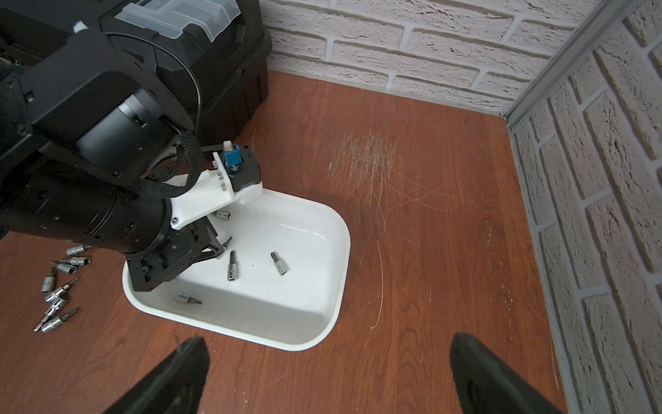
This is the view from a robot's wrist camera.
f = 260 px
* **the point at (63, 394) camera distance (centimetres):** 28
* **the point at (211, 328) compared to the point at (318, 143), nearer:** point at (211, 328)
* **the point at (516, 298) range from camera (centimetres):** 38
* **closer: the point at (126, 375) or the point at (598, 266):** point at (126, 375)
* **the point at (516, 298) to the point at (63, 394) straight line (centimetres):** 58
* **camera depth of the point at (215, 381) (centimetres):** 30
